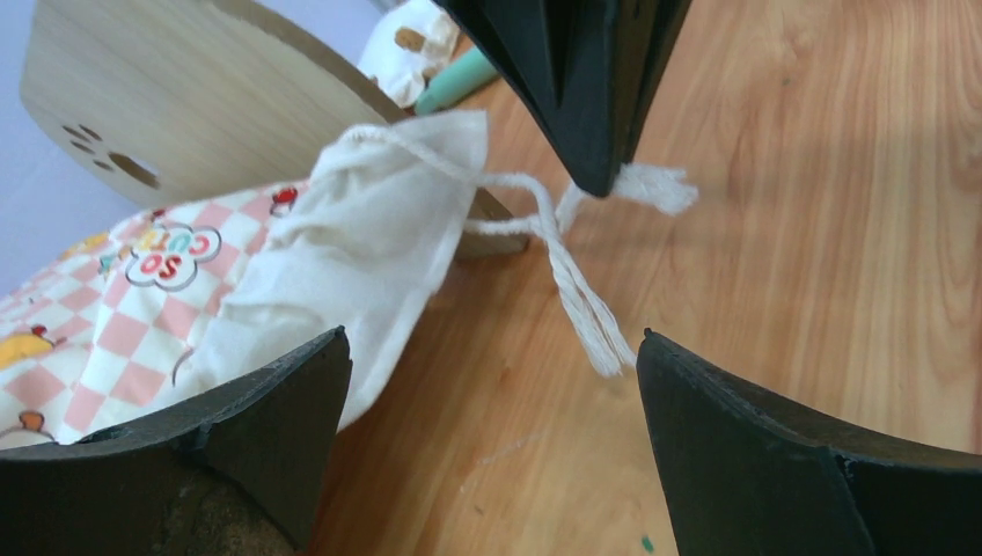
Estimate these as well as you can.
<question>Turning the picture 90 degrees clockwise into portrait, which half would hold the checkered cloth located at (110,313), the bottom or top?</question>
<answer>top</answer>
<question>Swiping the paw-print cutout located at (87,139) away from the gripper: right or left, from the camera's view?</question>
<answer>left</answer>
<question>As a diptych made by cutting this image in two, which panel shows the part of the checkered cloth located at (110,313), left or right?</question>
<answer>left</answer>
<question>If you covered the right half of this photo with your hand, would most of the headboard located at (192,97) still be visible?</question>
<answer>yes</answer>
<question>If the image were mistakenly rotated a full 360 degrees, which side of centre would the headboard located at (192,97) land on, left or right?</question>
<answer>left</answer>
